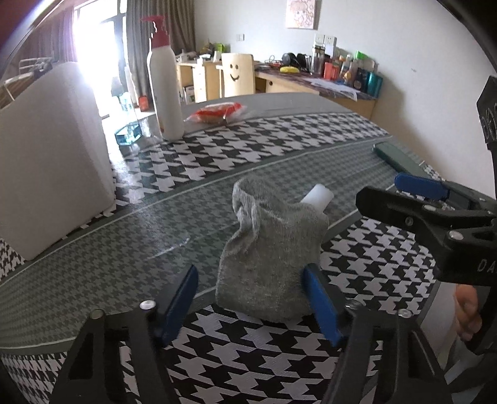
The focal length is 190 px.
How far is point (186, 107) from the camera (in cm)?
35.9
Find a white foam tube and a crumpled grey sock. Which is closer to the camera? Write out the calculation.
White foam tube: at (318, 198), depth ≈ 17.2 cm
Crumpled grey sock: at (270, 255), depth ≈ 11.3 cm
Depths: 11.3 < 17.2
Answer: crumpled grey sock
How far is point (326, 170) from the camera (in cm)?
21.9
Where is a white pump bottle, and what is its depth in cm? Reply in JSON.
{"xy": [164, 90], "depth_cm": 19.2}
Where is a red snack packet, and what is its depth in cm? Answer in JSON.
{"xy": [217, 113], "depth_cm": 27.9}
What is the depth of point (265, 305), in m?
0.10
